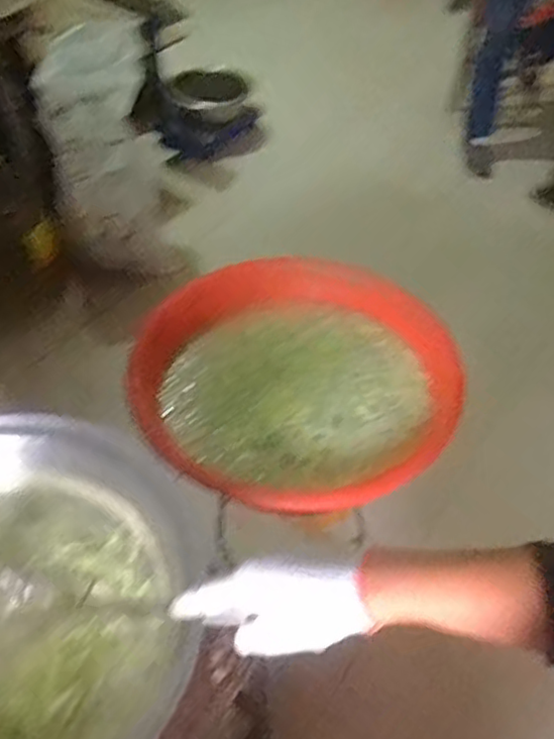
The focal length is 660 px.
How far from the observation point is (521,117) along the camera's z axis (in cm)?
261.5

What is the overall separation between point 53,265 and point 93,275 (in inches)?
4.97

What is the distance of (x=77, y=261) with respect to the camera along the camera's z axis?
217.0cm

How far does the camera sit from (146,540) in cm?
73.3

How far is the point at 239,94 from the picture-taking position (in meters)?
2.56

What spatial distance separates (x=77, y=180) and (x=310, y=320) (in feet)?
3.85

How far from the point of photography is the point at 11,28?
182.1 cm

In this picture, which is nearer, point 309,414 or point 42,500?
point 42,500

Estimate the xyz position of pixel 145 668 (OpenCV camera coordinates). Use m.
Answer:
(-0.133, 0.304, 0.668)

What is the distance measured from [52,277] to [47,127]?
45.4 cm

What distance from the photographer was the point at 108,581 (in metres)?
0.72

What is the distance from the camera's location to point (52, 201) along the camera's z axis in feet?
6.80

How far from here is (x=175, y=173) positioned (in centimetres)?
259.3

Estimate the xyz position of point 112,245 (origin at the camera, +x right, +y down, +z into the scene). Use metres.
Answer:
(-0.540, -0.405, 2.195)

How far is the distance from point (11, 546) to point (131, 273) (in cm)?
160.9

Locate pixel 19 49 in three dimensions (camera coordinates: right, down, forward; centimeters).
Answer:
(-70.5, -87.6, 185.0)

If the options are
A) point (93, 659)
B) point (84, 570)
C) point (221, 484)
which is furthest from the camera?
point (221, 484)

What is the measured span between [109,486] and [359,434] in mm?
525

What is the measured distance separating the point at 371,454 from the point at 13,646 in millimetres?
655

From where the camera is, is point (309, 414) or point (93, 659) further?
point (309, 414)

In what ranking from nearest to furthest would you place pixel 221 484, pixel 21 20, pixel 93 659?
pixel 93 659 → pixel 221 484 → pixel 21 20

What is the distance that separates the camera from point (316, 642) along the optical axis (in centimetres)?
47.1

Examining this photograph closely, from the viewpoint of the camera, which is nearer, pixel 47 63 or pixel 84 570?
pixel 84 570
